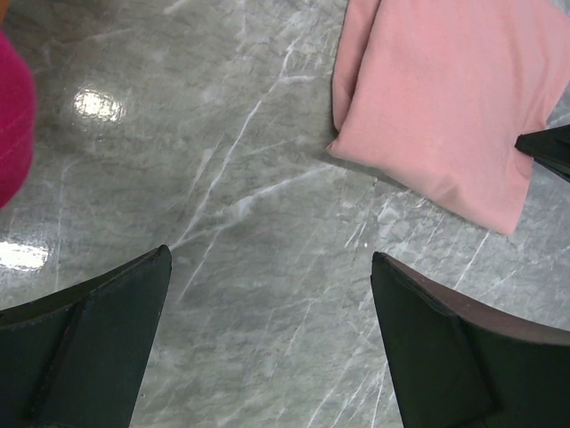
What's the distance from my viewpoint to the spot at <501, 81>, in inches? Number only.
13.0

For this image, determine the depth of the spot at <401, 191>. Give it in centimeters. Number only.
31.7

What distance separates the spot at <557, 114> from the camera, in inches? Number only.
16.2

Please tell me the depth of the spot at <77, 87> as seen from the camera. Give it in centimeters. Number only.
19.4

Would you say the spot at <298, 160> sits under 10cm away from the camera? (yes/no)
no

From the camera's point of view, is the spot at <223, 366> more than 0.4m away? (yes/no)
no

